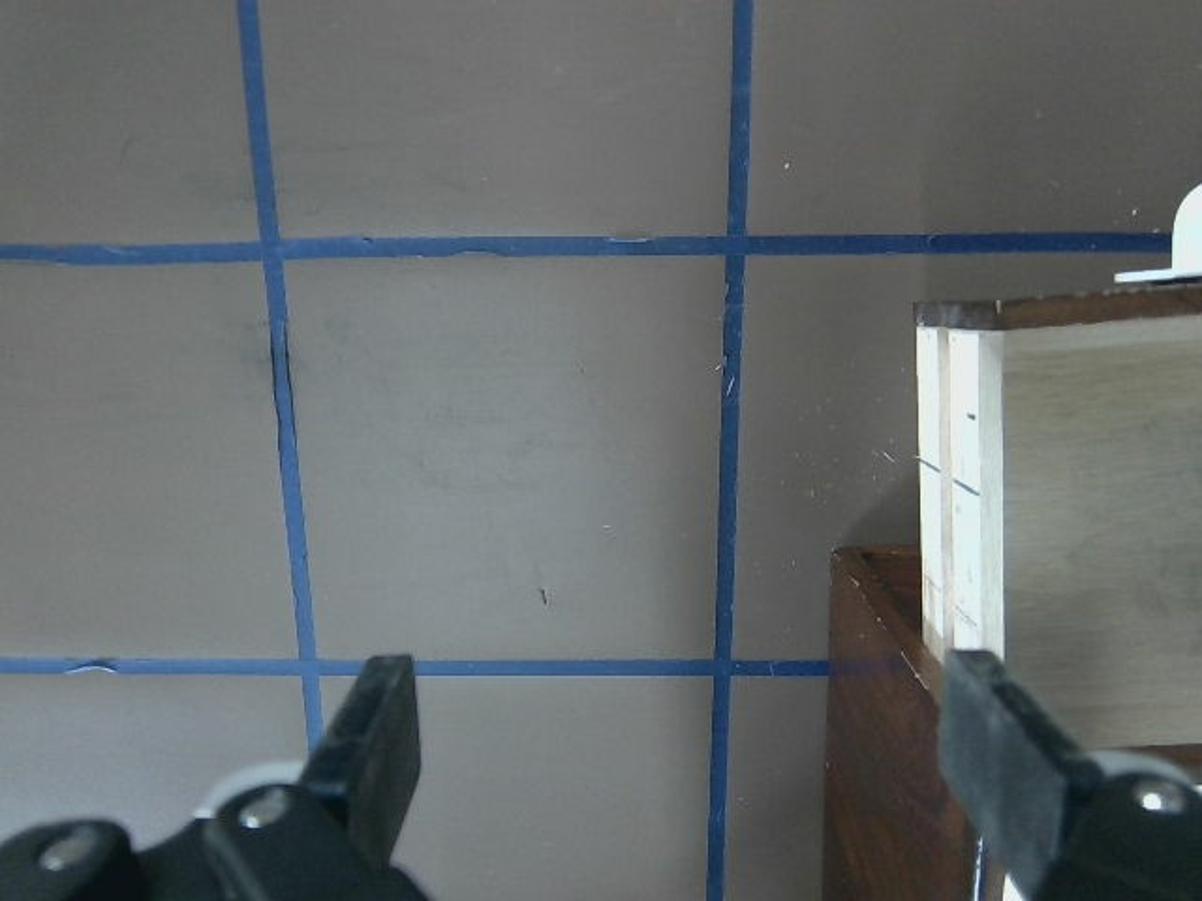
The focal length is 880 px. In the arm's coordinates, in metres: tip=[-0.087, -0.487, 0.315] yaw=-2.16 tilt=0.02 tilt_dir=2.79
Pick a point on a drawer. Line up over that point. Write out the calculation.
Drawer: at (1052, 528)
Where the gripper would land: (647, 387)
Offset right in the picture ≈ 0.157 m
Offset up in the picture ≈ -0.038 m
Picture right, in the arm's axes = (cos(yaw), sin(yaw)) = (cos(-2.16), sin(-2.16)) = (-0.556, -0.831)
Picture up, in the arm's axes = (-sin(yaw), cos(yaw)) = (0.831, -0.556)
Move = offset right × picture right + offset up × picture up = 0.157 × (-0.556, -0.831) + (-0.038) × (0.831, -0.556) = (-0.119, -0.109) m
Goal = tip + move = (-0.087, -0.487) + (-0.119, -0.109) = (-0.206, -0.596) m
Distance to move = √((-0.119)² + (-0.109)²) = 0.161 m
Lined up before moving (within 0.02 m)? 0.161 ≥ 0.02, so no
